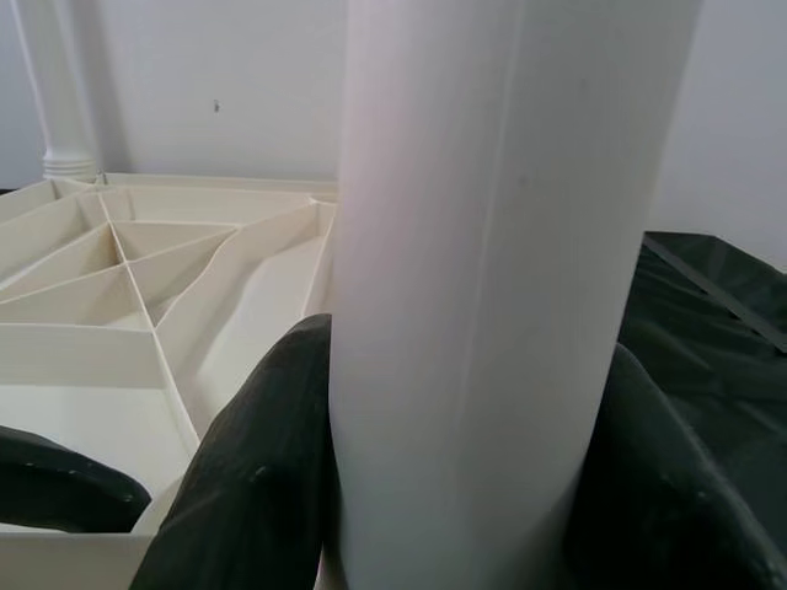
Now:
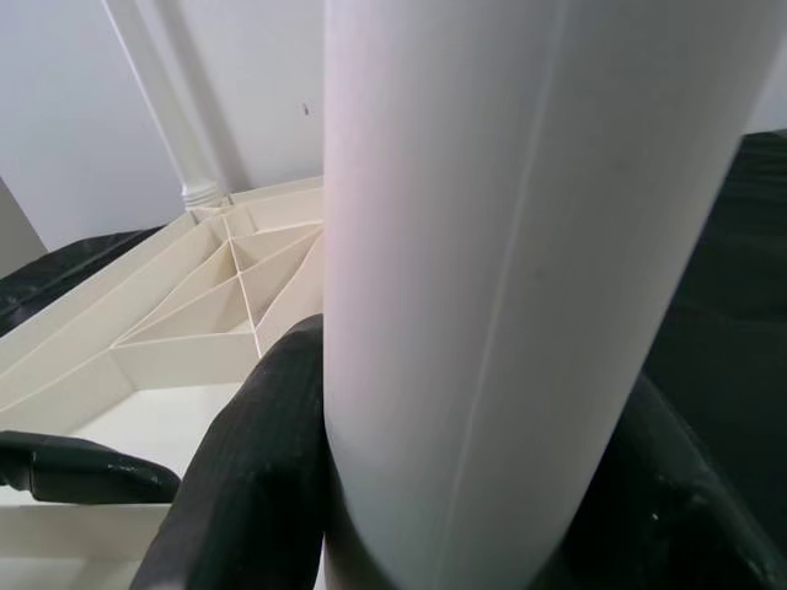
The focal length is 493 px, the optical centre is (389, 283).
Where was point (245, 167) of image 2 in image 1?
[129, 150]
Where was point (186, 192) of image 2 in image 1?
[49, 157]
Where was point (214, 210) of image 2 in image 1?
[85, 186]
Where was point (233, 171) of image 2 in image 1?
[111, 150]
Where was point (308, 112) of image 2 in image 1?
[218, 109]
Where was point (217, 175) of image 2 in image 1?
[93, 148]
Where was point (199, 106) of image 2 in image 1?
[89, 67]
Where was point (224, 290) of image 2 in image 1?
[103, 279]
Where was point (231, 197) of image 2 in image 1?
[107, 176]
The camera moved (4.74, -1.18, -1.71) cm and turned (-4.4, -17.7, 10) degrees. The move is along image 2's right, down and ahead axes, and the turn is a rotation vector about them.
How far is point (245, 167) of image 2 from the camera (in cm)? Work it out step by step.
Match in image 1: (129, 150)
Lens distortion: small
Without the rotation = (129, 150) rotated by (4.4, 17.7, -10) degrees = (278, 156)
Disparity in x = 278 - 245 = 33 px
Pixels from centre = 278 - 389 = -111 px
Depth = (focal length · move right - pixels from centre · move ahead) / disparity = (493 · 4.74 - (-111) · (-1.71)) / 33 = (2336.82 - 189.81) / 33 = 2147.01 / 33 = 65.1 cm
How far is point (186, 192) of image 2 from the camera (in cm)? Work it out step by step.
Match in image 1: (49, 157)
Lens distortion: small
Without the rotation = (49, 157) rotated by (4.4, 17.7, -10) degrees = (219, 179)
Disparity in x = 219 - 186 = 33 px
Pixels from centre = 219 - 389 = -170 px
Depth = (focal length · move right - pixels from centre · move ahead) / disparity = (493 · 4.74 - (-170) · (-1.71)) / 33 = (2336.82 - 290.7) / 33 = 2046.12 / 33 = 62.0 cm
